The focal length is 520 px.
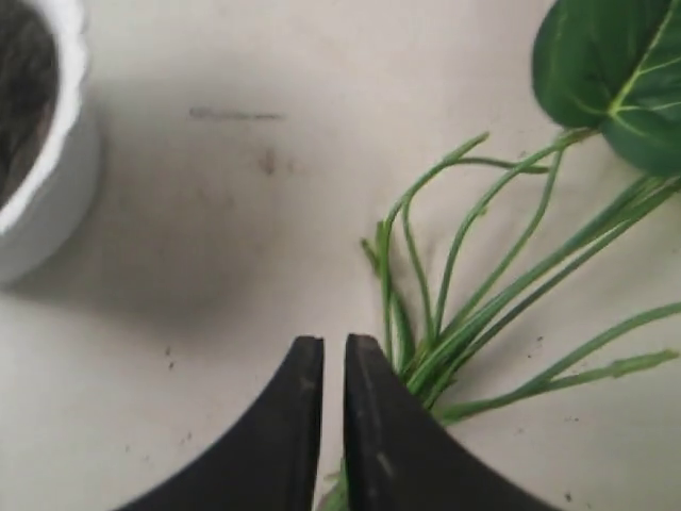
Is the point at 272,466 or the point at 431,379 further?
the point at 431,379

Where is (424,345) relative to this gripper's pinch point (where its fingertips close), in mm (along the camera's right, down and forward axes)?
(36, 14, 96)

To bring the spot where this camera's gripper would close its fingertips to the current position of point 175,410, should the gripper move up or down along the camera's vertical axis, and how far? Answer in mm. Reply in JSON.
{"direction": "down", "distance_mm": 37}

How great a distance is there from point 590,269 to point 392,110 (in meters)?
0.114

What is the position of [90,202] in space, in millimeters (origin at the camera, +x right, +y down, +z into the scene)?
(-105, -14, 223)

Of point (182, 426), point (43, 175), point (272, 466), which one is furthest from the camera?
point (182, 426)

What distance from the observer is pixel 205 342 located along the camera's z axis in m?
0.215

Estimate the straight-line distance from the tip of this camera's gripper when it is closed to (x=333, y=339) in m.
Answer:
0.099

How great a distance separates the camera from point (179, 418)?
0.208 metres

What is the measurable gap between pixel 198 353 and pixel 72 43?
0.401 feet

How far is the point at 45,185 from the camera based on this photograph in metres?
0.145

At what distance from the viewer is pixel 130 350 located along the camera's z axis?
0.695 feet

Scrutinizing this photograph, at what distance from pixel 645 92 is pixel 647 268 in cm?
9.0

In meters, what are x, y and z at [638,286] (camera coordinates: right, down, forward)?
(0.133, 0.023, 0.234)

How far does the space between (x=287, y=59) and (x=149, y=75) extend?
0.063 metres

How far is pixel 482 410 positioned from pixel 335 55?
0.170m

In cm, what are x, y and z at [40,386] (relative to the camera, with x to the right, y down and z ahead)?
(-11.6, 5.9, 20.7)

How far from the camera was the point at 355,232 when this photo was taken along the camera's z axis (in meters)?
0.229

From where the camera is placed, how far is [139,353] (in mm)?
212

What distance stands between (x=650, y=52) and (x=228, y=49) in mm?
172

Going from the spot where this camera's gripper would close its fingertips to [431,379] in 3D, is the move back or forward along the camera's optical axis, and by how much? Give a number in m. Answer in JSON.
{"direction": "forward", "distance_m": 0.089}

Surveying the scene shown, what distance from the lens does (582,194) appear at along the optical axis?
9.53 inches

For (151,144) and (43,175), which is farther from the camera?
(151,144)

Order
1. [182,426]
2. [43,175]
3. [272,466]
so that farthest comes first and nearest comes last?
[182,426] > [43,175] > [272,466]

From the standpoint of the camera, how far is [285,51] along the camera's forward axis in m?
0.246

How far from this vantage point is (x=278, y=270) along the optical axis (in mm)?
223

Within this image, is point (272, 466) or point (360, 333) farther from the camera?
point (360, 333)
